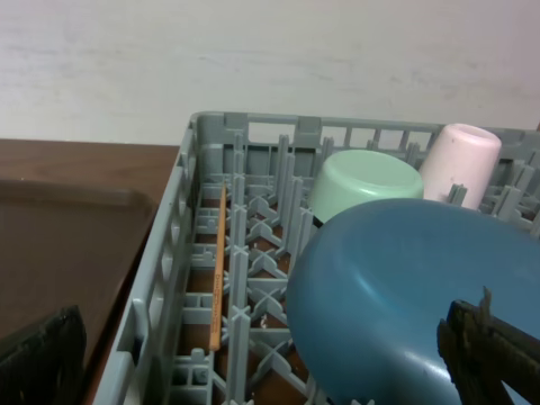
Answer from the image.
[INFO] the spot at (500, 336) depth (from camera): 2.9 in
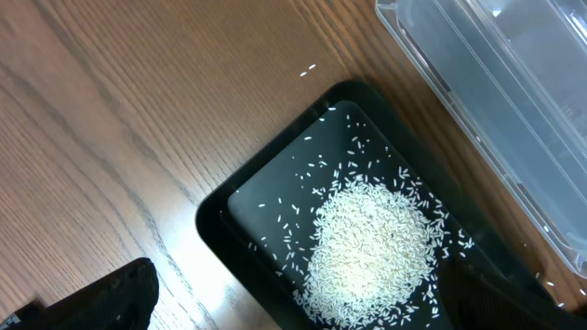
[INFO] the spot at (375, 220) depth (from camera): 11.1 in
